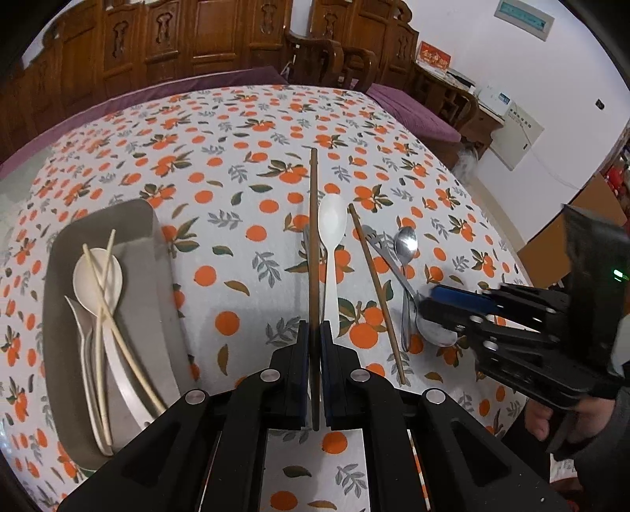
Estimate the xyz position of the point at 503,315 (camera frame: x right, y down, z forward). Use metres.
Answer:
(0.157, 0.040, 0.153)

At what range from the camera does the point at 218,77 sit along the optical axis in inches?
28.32

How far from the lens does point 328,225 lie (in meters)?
0.251

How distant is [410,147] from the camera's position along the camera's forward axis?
43.1 centimetres

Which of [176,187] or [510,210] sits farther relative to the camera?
[510,210]

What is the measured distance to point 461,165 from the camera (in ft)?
4.463

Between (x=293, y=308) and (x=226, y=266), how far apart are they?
0.240 feet

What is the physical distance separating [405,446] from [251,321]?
168 mm

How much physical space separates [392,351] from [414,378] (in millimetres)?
35

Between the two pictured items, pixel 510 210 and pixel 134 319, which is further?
pixel 510 210

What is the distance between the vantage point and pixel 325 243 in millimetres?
246

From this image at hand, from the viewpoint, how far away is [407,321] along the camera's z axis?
0.226 meters

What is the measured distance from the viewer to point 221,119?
1.130 feet

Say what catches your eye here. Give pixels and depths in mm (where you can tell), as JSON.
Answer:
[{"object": "grey tray", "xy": [106, 217]}, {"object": "metal spoons", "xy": [406, 244], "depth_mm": 256}, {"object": "brown chopstick", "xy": [313, 221], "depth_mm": 163}]

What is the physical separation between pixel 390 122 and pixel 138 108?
59.6 cm

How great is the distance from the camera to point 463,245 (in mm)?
310

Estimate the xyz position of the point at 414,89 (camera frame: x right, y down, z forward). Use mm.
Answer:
(613, -1100, 1097)
